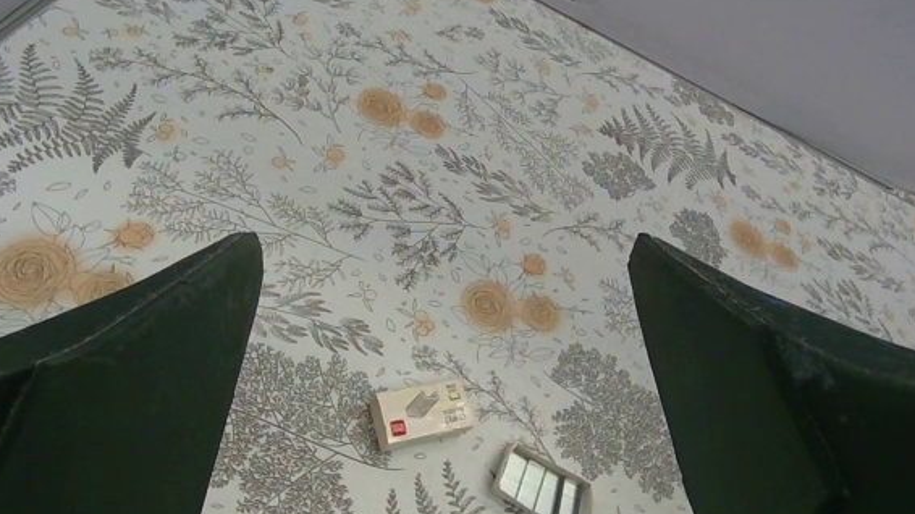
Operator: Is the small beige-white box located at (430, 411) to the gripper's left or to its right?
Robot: left
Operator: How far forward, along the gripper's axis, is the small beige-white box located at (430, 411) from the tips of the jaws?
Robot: 4.8 centimeters
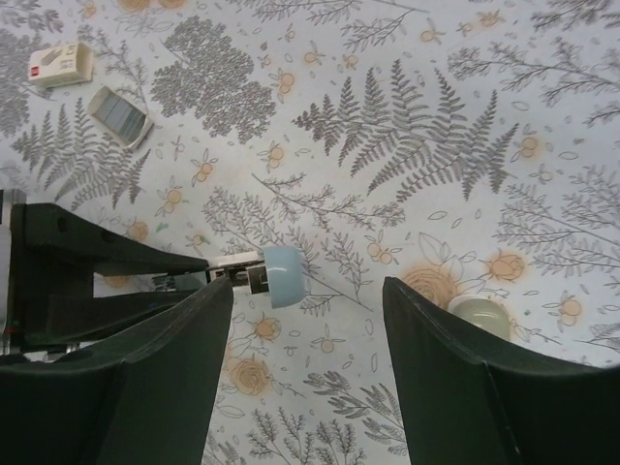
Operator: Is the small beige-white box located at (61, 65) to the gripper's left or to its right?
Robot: left
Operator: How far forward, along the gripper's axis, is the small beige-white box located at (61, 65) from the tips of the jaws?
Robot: 24.7 centimeters
